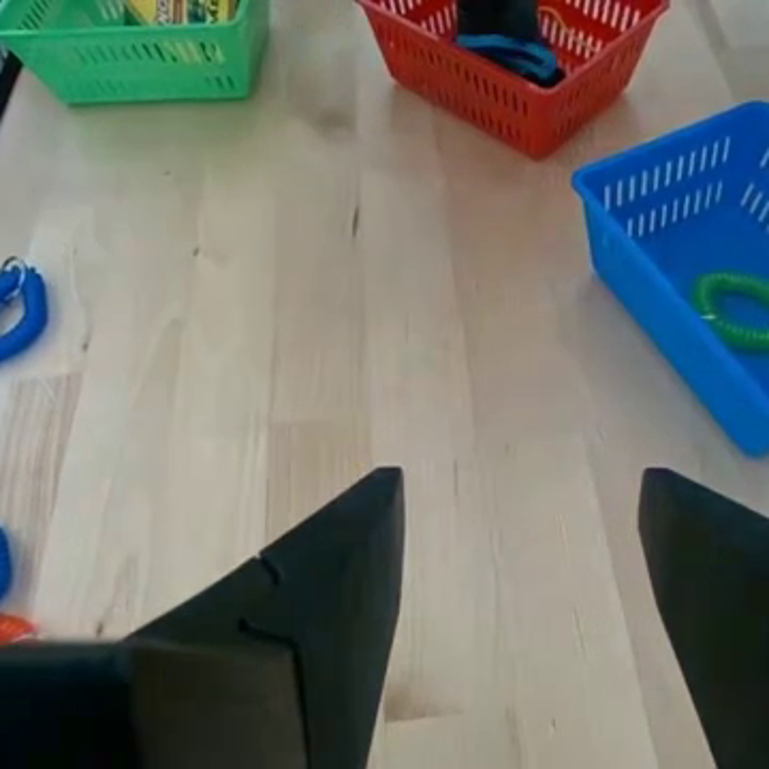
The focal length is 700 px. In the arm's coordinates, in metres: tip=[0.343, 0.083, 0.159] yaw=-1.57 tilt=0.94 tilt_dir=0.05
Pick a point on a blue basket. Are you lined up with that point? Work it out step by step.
Blue basket: pixel (729, 199)
Spot straight below the gripper: (528, 689)
Offset right in the image: about 0.117 m
Offset up in the image: about 0.238 m
Image right, in the arm's axes = (cos(yaw), sin(yaw)) = (cos(-1.57), sin(-1.57)) = (0.001, -1.000)
Image up, in the arm's axes = (-sin(yaw), cos(yaw)) = (1.000, 0.001)
Move = offset right * image right + offset up * image up = 0.117 * (0.001, -1.000) + 0.238 * (1.000, 0.001) = (0.238, -0.117) m
Goal = tip + move = (0.343, 0.083) + (0.238, -0.117) = (0.581, -0.034) m
Length of the move = sqrt(0.238^2 + (-0.117)^2) = 0.265 m
Lined up (within 0.02 m)? 0.265 >= 0.02, so no
